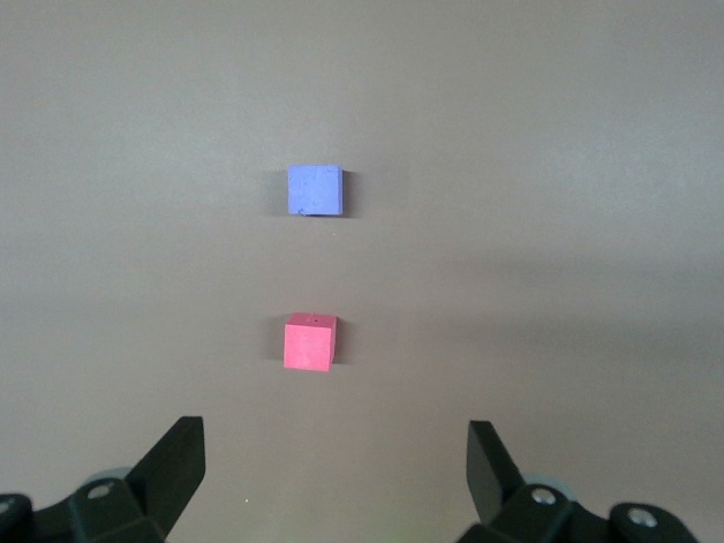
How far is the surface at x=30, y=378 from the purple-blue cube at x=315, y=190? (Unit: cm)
~52.4 centimetres
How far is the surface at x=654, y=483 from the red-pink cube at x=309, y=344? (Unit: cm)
~54.4 centimetres
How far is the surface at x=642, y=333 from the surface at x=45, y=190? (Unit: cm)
~85.2 centimetres
